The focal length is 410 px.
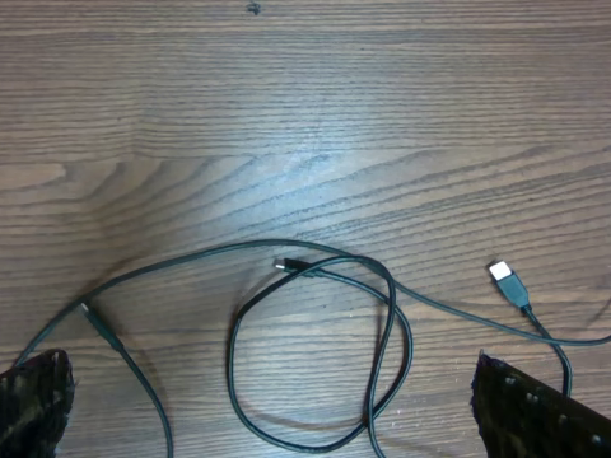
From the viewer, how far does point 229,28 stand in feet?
0.969

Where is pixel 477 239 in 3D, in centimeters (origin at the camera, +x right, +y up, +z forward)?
(13.7, -0.9, 33.9)

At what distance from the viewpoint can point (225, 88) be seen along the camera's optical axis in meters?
0.296

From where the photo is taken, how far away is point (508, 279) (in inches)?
13.42

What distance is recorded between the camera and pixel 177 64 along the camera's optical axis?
0.289m

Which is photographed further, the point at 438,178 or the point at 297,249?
the point at 438,178

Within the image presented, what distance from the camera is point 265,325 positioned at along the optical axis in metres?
0.307

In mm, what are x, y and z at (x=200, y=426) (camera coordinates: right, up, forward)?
(-78, -146, 300)

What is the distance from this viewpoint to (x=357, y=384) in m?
0.323

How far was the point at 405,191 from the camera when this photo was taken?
0.325 m

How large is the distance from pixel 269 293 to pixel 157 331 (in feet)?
0.279

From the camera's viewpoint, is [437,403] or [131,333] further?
[437,403]

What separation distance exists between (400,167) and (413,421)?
202mm

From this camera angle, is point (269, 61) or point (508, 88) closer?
point (269, 61)

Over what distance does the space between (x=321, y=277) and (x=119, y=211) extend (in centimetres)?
15.4

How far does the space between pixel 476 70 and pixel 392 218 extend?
0.445ft

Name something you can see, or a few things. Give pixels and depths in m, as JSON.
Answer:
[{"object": "silver-tipped plug", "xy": [502, 272], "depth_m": 0.341}]

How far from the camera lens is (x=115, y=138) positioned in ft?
0.925
